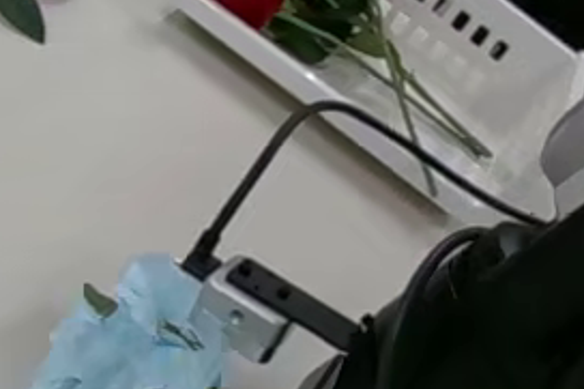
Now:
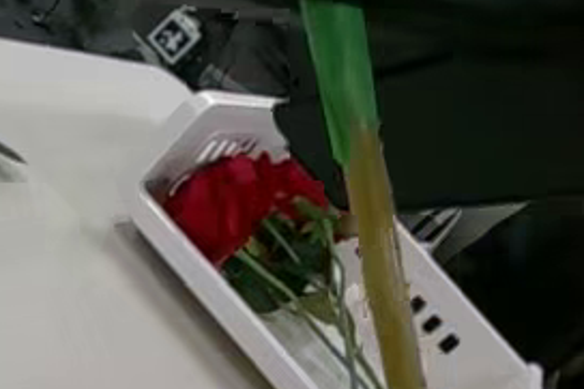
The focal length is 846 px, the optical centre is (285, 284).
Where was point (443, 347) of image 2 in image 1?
[493, 55]
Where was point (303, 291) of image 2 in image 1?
[350, 33]
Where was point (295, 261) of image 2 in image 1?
[334, 7]
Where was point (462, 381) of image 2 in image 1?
[516, 83]
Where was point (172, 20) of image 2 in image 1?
out of view
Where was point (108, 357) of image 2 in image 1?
[185, 134]
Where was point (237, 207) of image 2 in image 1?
out of view
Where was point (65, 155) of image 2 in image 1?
out of view
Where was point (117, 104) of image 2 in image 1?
out of view
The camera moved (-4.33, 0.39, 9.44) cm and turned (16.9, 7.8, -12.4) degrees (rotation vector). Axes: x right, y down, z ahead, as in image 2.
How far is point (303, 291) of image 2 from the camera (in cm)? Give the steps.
In image 1: (350, 33)
Lens distortion: small
Without the rotation = (350, 33) rotated by (-16.9, -7.8, 12.4) degrees = (258, 295)
Disparity in x = 258 - 303 = -45 px
Pixels from centre = 258 - 285 = -27 px
Depth = (focal length · move right - pixels from centre · move ahead) / disparity = (846 · (-4.33) - (-27) · 9.44) / (-45) = (-3663.18 - (-254.88)) / (-45) = -3408.3 / (-45) = 75.7 cm
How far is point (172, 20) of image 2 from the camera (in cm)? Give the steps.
In image 1: out of view, so can't triangulate
Estimated depth ≈ 192.5 cm
